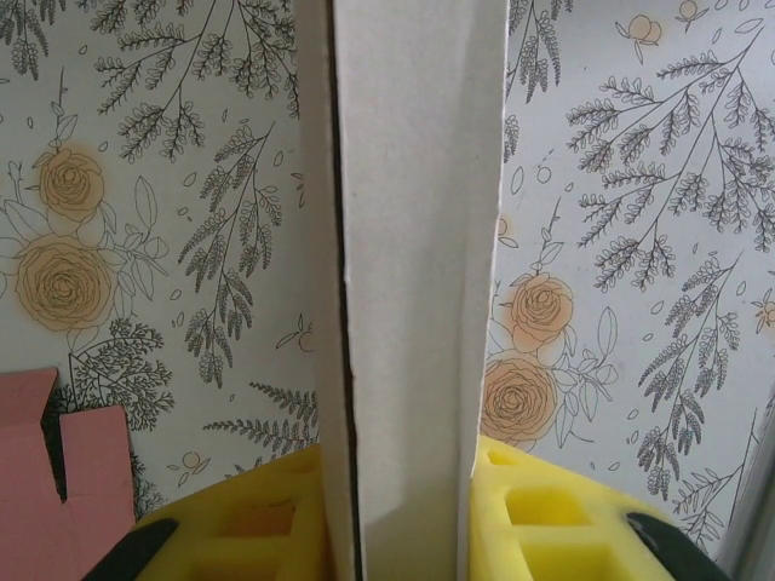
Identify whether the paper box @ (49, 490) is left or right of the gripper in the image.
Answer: Easy: left.
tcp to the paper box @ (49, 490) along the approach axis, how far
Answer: Roughly 2.5 inches ahead of the tips.
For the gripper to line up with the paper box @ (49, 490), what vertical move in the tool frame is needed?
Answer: That's 3.2 inches down, gripper frame.
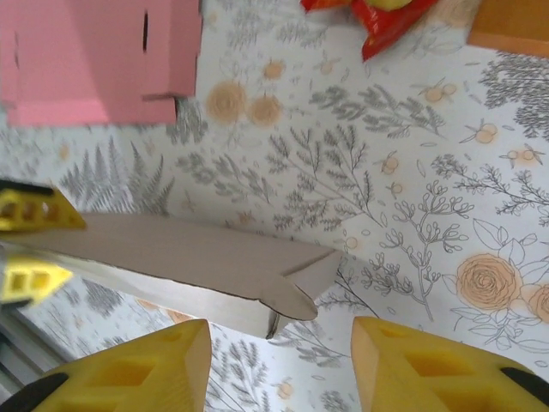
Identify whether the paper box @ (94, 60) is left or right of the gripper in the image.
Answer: Easy: left.
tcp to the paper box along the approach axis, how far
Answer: Roughly 12.5 inches ahead of the tips.
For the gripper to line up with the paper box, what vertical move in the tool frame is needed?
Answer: That's 2.5 inches up, gripper frame.
